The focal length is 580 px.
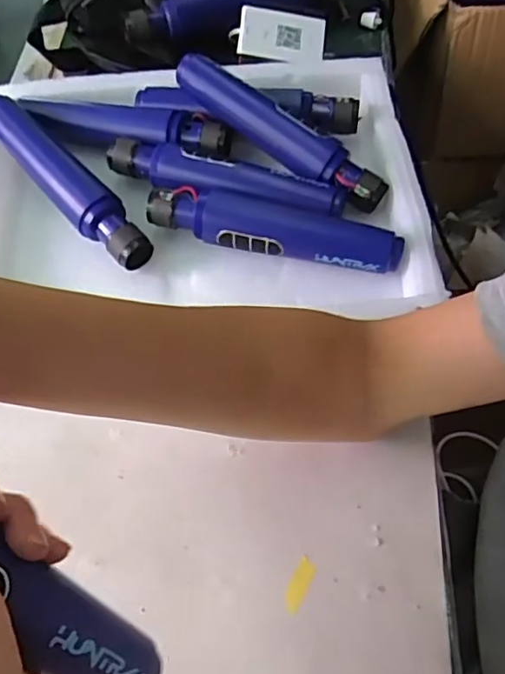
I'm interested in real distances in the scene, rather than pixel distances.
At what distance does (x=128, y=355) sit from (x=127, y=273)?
0.181 m

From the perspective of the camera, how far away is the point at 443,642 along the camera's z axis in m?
0.316

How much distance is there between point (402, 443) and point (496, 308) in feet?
0.378

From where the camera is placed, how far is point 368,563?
34.1cm

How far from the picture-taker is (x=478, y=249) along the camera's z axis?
691 millimetres

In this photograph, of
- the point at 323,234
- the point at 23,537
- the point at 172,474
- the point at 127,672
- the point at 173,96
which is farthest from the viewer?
the point at 173,96

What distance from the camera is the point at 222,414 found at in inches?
11.71

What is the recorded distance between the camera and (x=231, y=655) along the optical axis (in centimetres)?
31.3

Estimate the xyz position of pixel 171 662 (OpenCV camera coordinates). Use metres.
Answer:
(-0.044, 0.178, 0.308)

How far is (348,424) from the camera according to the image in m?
0.334

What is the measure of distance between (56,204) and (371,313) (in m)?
0.256

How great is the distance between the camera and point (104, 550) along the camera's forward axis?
0.351 m

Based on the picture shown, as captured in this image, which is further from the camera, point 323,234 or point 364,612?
point 323,234

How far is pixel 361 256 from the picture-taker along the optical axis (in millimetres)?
417

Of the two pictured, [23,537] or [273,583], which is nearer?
[23,537]

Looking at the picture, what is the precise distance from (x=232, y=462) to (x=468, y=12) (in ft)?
1.865

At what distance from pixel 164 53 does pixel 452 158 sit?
1.316ft

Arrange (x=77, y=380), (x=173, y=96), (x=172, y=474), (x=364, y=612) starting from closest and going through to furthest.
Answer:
(x=77, y=380), (x=364, y=612), (x=172, y=474), (x=173, y=96)

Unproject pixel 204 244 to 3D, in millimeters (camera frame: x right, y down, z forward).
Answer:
(-36, -70, 443)

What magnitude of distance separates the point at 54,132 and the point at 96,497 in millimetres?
314

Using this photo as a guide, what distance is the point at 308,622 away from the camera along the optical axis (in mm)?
323

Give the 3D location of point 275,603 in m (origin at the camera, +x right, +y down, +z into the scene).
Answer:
(0.013, 0.155, 0.330)

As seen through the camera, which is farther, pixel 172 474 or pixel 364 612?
pixel 172 474
